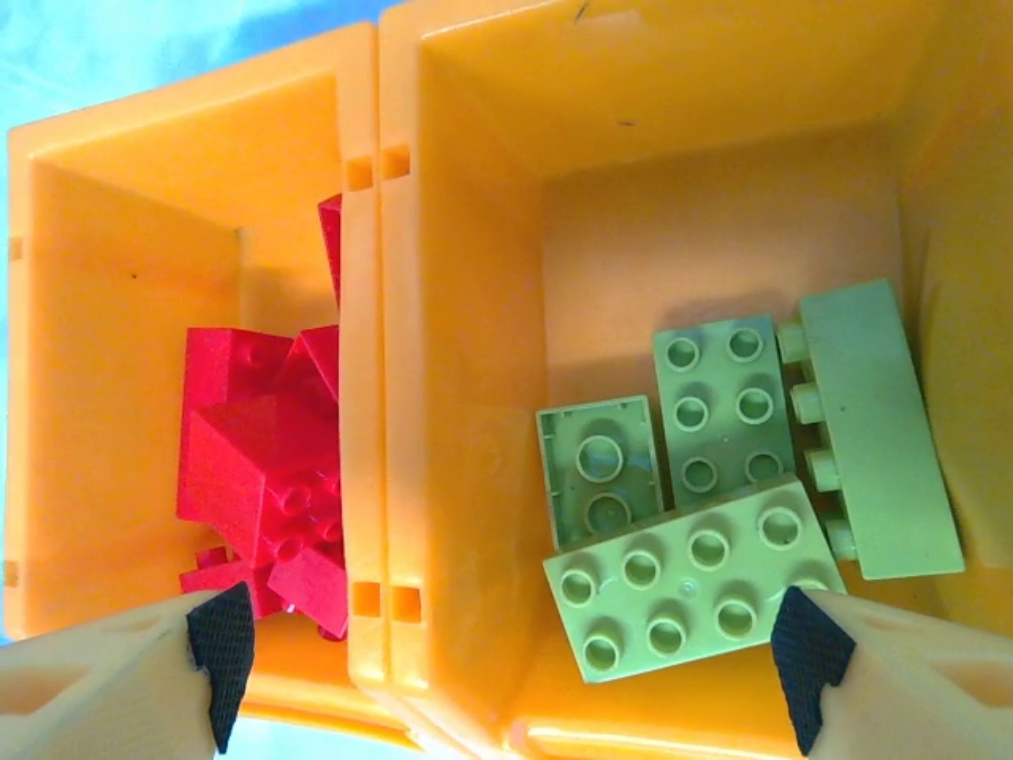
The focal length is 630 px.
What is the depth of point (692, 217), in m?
0.180
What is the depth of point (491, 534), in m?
0.148
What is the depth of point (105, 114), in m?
0.162
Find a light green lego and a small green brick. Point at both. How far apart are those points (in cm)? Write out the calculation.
Light green lego: at (849, 344), depth: about 13.7 cm
Small green brick: at (676, 589), depth: about 14.4 cm
Gap across the image: about 6.7 cm
Depth gap = 14.4 - 13.7 = 0.7 cm
Total distance = sqrt(gap across the image^2 + depth gap^2) = sqrt(6.7^2 + 0.7^2) = 6.7 cm
